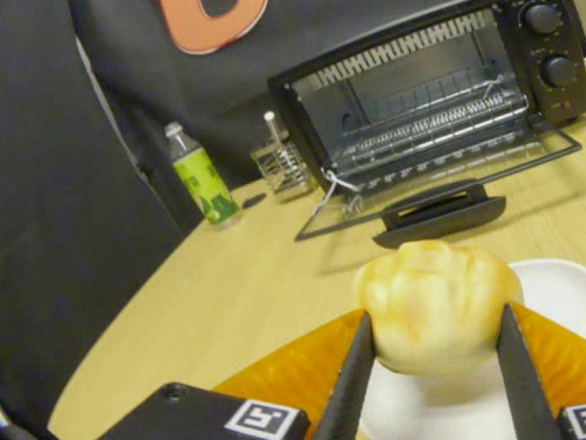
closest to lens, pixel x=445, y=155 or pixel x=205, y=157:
pixel x=445, y=155
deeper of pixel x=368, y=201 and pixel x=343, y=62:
pixel x=368, y=201
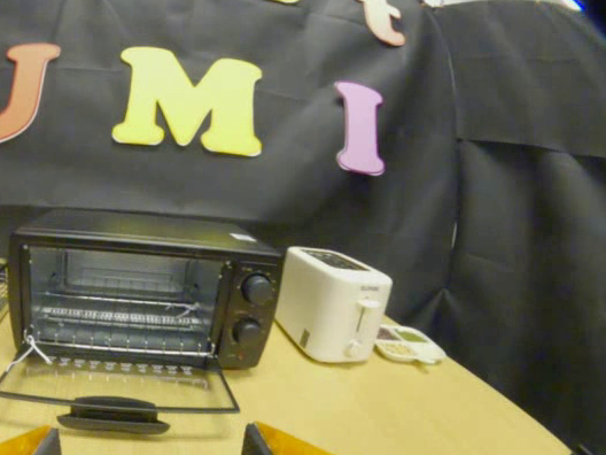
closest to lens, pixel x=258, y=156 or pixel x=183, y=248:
pixel x=183, y=248
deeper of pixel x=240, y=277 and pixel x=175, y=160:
pixel x=175, y=160
